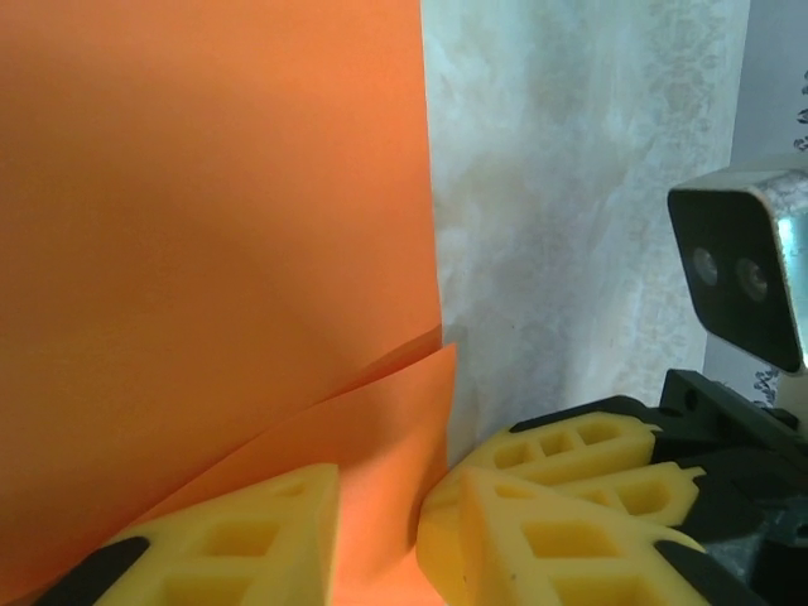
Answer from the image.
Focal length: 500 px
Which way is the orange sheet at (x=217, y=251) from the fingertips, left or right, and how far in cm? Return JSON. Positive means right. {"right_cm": -2.7}
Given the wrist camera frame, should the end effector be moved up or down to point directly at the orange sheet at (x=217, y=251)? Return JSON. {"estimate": "up"}
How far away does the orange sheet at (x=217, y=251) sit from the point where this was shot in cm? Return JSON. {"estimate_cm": 7.4}
